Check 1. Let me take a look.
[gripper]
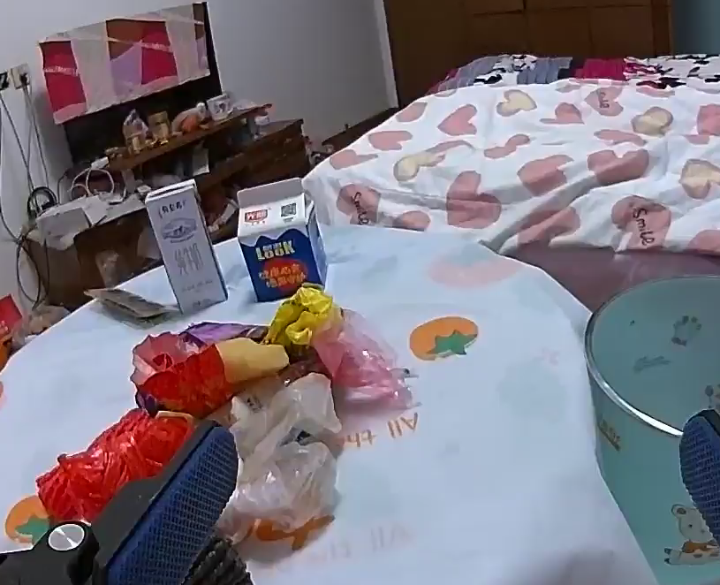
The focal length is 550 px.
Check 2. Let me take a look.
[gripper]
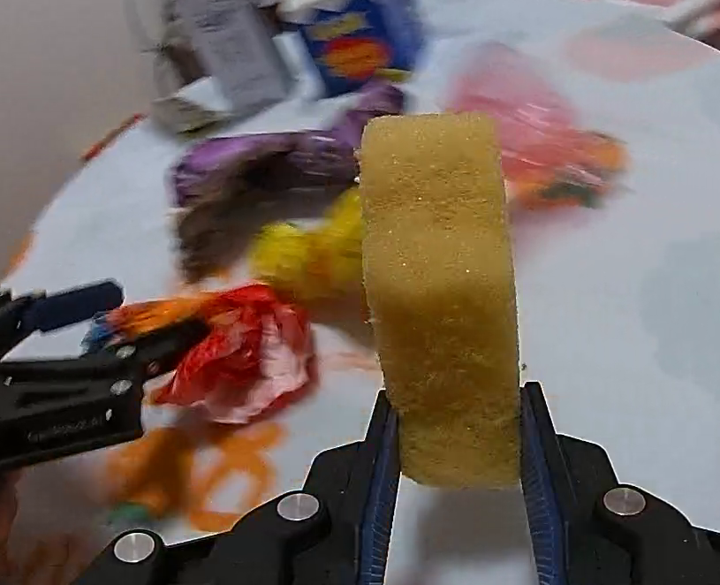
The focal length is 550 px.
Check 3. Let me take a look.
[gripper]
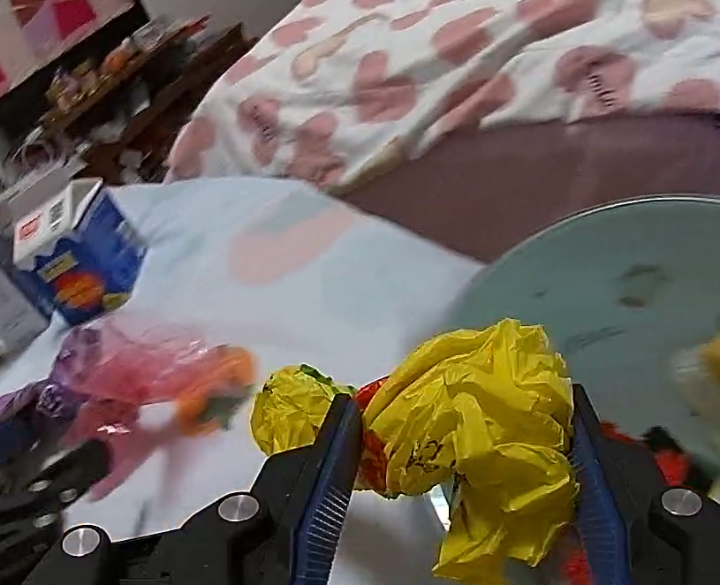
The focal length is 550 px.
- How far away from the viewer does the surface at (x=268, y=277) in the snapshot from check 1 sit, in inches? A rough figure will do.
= 22
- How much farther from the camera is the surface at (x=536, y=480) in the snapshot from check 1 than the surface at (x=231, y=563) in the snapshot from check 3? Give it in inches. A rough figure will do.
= 8
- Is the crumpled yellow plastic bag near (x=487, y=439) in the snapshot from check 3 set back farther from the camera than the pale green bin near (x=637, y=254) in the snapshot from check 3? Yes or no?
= no
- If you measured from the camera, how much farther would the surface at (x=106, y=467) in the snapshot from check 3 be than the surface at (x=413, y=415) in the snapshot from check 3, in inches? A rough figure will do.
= 4
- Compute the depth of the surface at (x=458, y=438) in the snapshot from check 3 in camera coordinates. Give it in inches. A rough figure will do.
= 4
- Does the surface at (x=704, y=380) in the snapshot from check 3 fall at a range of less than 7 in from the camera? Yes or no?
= no
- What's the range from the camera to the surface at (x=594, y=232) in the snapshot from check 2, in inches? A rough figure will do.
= 8
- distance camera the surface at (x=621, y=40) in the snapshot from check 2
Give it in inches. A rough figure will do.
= 10
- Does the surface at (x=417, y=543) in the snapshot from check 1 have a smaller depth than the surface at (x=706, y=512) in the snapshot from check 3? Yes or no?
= no
